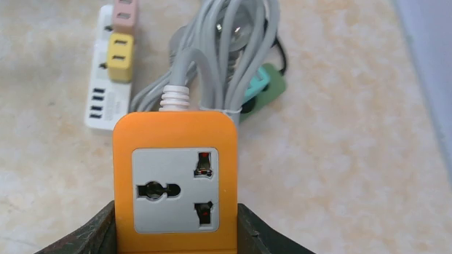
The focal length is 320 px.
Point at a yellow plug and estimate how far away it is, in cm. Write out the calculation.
Position in the image: (122, 41)
Edge pixels: (118, 81), (120, 33)
Size in the image = sqrt((120 - 118)^2 + (81 - 33)^2) = 48 px
Physical size: about 5.1 cm
Depth = focal length * physical size / size in the image = 320 * 5.1 / 48 = 34.0 cm
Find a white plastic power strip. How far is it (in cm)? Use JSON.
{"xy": [109, 93], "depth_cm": 37.4}
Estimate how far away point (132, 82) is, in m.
0.412
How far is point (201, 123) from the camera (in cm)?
12.3
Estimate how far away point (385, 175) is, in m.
0.458
